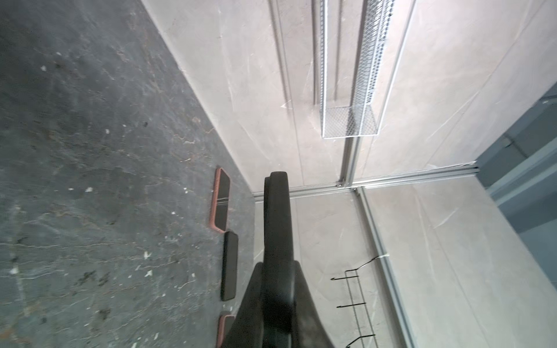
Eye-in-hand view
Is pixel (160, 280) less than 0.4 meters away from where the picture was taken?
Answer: Yep
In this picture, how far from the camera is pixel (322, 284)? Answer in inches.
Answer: 27.9 inches
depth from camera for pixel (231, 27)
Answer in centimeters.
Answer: 38.6 centimeters
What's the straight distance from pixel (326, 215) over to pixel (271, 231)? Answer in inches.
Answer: 32.1 inches
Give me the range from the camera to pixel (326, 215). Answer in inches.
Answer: 33.3 inches
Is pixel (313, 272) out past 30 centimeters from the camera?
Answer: Yep
